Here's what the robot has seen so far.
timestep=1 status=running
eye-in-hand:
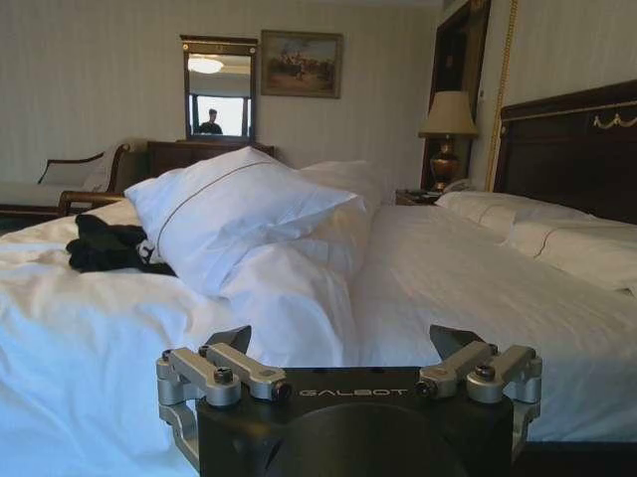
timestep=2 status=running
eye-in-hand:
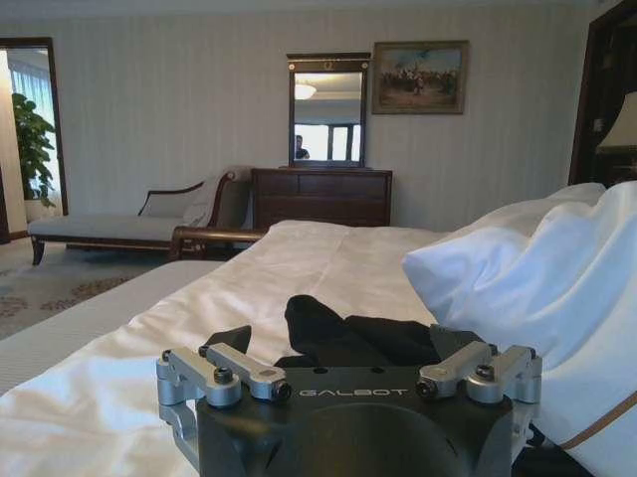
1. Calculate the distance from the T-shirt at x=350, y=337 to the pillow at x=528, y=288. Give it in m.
0.19
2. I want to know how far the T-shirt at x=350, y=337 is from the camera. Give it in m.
0.43
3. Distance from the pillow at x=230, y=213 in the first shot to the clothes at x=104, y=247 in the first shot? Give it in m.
0.33
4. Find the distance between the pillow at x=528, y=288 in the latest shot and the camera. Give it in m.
0.32
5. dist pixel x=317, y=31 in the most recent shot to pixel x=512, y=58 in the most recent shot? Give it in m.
1.68
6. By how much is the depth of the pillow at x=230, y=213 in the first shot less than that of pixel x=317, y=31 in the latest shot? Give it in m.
2.74
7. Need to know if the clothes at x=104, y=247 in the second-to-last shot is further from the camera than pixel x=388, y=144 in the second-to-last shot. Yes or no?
no
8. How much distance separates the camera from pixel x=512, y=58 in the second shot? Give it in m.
3.30
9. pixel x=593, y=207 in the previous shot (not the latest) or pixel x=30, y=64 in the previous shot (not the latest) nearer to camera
pixel x=593, y=207 in the previous shot (not the latest)
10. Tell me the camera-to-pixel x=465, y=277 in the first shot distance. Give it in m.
1.04
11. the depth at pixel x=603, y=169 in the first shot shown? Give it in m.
1.62
